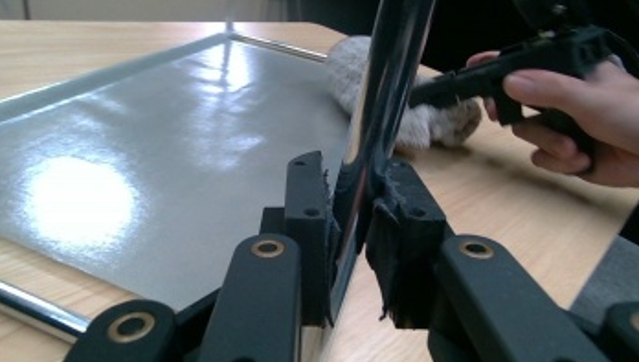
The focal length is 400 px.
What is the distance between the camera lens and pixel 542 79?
10.80 inches

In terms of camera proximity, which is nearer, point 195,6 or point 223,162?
point 223,162

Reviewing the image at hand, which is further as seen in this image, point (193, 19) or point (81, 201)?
point (193, 19)

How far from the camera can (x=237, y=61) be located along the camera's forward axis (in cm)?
48.3

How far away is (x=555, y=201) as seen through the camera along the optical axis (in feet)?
1.080

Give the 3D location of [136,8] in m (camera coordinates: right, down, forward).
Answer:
(-0.723, -0.684, 1.547)

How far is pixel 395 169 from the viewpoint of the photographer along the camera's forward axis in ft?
0.321

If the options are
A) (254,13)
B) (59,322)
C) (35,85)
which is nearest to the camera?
(59,322)

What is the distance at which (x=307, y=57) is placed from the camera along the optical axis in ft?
1.811

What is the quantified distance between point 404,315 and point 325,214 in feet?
0.091

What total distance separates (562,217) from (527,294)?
28.9 cm

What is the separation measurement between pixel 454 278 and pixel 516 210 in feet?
0.873

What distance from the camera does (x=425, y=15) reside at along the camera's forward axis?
0.250 ft

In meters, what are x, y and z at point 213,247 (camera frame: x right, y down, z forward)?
(-0.056, 0.035, 0.209)

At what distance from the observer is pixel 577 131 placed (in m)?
0.301

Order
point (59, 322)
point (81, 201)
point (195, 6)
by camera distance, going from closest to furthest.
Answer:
point (59, 322)
point (81, 201)
point (195, 6)

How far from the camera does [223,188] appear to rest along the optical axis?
0.255 meters

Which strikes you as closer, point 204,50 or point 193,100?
point 193,100

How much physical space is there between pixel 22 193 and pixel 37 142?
0.197ft

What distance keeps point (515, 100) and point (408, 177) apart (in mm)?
232

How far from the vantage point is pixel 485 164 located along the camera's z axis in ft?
1.191

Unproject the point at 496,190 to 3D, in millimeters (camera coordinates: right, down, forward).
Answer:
(143, 7, 326)

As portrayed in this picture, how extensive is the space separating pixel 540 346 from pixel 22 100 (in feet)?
1.177
